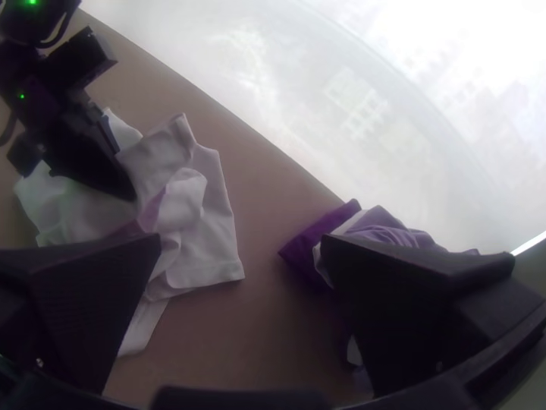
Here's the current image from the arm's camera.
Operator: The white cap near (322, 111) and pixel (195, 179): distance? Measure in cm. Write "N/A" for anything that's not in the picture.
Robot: N/A
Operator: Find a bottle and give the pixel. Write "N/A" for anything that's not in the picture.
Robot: N/A
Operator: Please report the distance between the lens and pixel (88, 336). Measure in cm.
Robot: 5
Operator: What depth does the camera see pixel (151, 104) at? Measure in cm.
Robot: 40
